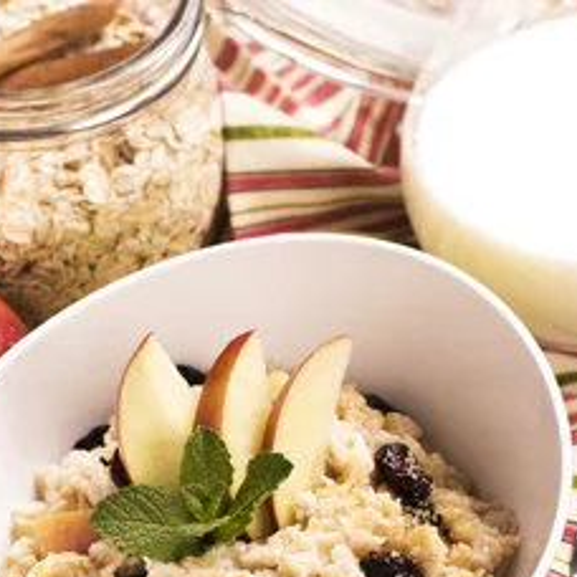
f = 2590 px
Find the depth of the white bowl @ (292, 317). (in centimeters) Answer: 69.1 centimeters, roughly.
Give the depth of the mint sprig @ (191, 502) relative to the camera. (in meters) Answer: It's 0.625 meters away.
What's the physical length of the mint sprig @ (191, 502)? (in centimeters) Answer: It's 4.8 centimeters long.
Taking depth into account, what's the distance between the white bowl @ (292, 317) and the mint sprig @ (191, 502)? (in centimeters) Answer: Approximately 8.8 centimeters.
